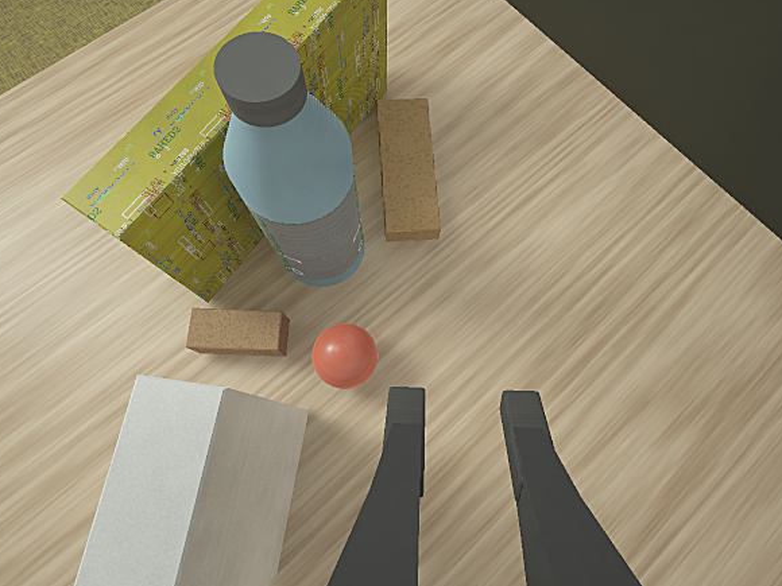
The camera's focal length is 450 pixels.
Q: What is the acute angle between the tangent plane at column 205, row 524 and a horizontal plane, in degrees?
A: 90 degrees.
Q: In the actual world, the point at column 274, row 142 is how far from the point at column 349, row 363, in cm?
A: 12.4 centimetres.
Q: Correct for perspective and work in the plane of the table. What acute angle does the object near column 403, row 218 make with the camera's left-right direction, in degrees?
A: 86 degrees.
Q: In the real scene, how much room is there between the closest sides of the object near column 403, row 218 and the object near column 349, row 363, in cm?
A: 6.7 centimetres.
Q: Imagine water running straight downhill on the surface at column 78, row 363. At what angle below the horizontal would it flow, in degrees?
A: 0 degrees.
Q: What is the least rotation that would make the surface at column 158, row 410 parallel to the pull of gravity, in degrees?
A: 90 degrees.
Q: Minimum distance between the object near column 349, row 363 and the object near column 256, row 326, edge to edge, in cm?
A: 2.0 centimetres.
